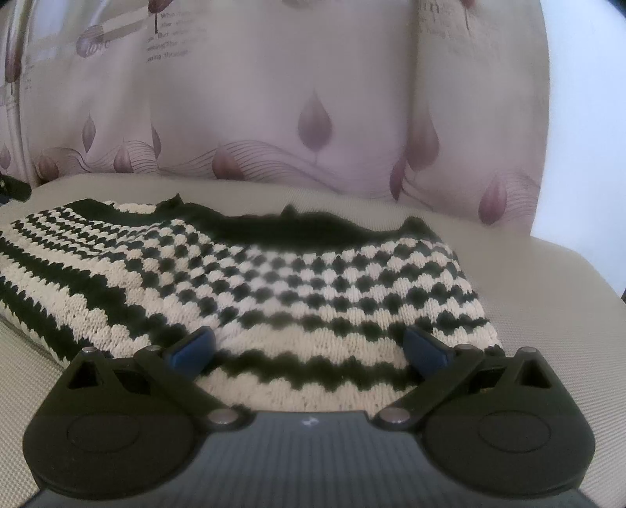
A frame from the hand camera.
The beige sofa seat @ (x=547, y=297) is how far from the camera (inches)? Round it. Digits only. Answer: 9
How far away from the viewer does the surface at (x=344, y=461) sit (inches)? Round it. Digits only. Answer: 2
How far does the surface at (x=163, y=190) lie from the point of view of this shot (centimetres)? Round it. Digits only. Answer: 38
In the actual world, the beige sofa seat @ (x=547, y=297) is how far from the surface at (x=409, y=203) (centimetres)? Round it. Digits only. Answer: 25
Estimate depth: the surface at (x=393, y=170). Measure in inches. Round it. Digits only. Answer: 16
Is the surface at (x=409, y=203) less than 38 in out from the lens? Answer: Yes
